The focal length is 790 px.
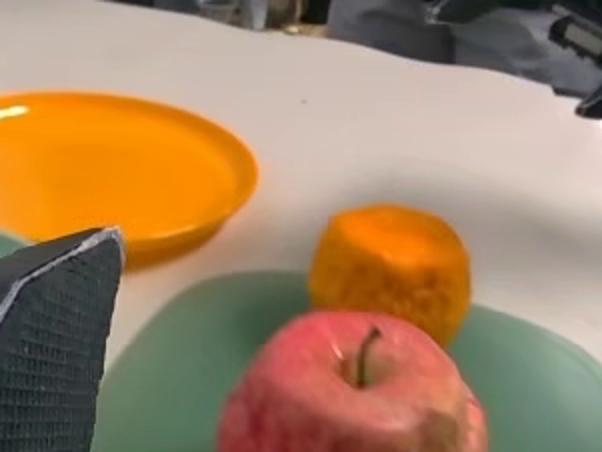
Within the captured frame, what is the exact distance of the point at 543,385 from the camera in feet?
1.10

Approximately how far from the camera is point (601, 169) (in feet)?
1.91

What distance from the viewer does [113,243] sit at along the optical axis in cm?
10.0

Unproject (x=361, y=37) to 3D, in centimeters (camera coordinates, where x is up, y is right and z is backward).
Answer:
(23.3, 7.4, -96.1)

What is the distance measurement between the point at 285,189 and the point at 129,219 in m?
0.10

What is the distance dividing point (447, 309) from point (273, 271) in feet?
0.33

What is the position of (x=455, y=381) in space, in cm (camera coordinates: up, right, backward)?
(-4.4, 4.3, -22.3)

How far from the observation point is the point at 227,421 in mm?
227

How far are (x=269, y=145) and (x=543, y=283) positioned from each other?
21.6 centimetres

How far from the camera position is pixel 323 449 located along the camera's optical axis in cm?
20.5

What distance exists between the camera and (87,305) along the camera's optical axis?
9.2 cm

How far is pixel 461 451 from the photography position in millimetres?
216

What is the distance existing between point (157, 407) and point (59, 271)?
21.7 centimetres

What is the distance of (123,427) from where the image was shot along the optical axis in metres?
0.28

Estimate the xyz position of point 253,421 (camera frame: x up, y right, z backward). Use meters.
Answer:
(-0.053, -0.013, -0.217)

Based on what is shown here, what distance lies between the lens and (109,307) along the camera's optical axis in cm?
9.9
